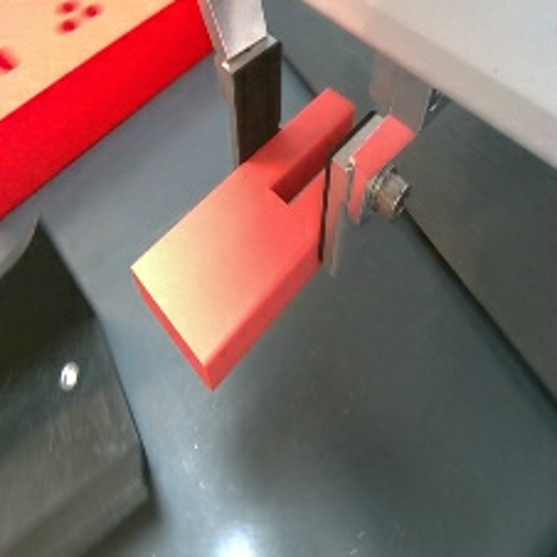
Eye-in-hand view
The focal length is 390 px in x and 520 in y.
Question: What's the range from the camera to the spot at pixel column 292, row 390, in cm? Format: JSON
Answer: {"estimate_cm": 23}

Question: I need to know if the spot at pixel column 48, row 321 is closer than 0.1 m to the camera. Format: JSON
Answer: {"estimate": false}

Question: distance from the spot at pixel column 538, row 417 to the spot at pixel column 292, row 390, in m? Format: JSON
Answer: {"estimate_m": 0.14}

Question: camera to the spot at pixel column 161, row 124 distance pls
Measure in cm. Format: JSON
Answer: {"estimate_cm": 32}

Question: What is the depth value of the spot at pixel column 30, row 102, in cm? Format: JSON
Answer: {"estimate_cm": 26}

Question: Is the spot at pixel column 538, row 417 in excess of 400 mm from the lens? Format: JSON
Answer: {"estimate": false}

